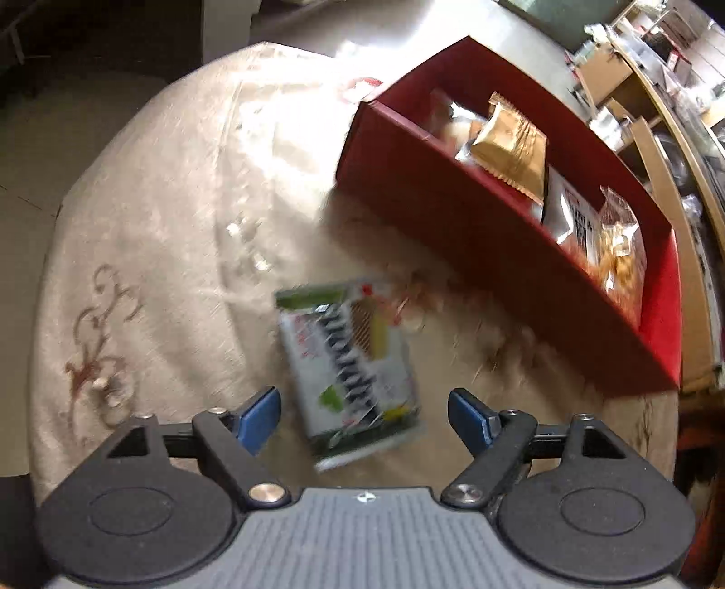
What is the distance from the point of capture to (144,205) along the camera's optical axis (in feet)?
0.52

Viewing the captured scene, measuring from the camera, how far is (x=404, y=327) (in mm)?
183

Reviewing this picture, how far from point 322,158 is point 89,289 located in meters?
0.16

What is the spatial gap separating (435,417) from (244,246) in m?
0.14

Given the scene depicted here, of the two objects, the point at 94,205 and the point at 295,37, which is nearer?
the point at 94,205

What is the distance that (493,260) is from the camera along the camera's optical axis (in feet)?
0.58

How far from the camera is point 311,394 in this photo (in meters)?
0.14

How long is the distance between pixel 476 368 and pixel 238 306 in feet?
0.45

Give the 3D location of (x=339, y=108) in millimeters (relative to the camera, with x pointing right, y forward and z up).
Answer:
(-19, 215, 152)

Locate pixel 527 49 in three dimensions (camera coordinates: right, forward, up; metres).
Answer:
(0.792, 1.120, 1.296)

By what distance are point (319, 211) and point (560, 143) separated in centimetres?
22.9

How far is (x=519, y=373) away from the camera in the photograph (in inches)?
7.82

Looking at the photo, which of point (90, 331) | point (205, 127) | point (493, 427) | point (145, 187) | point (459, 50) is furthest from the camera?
point (459, 50)

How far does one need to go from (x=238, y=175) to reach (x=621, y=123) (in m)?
1.10

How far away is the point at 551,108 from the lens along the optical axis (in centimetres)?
21.7

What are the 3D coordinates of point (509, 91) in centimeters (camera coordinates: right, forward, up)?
(12.5, 22.5, 19.3)

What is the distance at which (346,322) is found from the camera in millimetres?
159

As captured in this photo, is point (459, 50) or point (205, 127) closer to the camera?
point (205, 127)

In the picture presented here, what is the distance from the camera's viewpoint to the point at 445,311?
193mm

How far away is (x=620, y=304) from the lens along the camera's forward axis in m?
0.18

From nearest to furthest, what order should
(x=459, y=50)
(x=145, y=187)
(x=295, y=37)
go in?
(x=145, y=187)
(x=459, y=50)
(x=295, y=37)

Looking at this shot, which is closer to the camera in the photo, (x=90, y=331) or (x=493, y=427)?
(x=493, y=427)

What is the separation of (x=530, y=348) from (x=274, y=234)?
17.6cm
